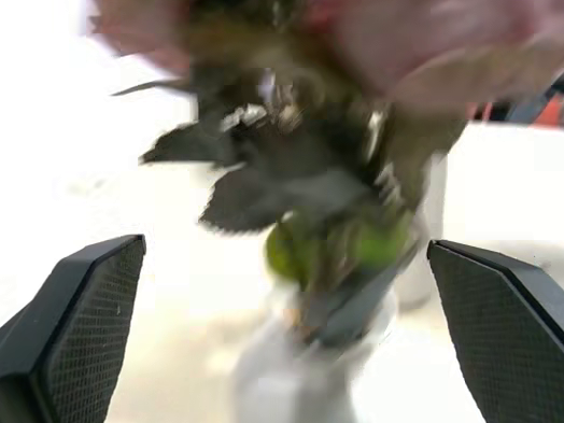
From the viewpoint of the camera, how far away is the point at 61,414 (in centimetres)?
5.9

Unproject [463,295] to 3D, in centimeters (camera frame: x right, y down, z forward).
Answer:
(3.8, 1.8, 9.0)

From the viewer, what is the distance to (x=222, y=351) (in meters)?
0.31

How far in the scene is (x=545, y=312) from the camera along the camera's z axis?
0.07 meters

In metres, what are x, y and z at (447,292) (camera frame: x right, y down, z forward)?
(0.037, 0.018, 0.098)

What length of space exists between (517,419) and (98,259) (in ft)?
0.25

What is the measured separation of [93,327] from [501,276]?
0.235 ft

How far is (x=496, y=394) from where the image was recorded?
0.08 m

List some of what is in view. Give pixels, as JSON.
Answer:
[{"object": "rose bouquet", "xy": [344, 127]}]

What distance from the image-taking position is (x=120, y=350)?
0.275 ft

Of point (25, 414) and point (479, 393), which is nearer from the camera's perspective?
point (25, 414)

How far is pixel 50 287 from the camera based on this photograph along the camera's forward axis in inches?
2.67

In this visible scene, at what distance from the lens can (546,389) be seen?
64 mm

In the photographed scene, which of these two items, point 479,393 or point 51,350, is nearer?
point 51,350

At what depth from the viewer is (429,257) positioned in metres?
0.11

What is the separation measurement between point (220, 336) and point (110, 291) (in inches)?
10.27
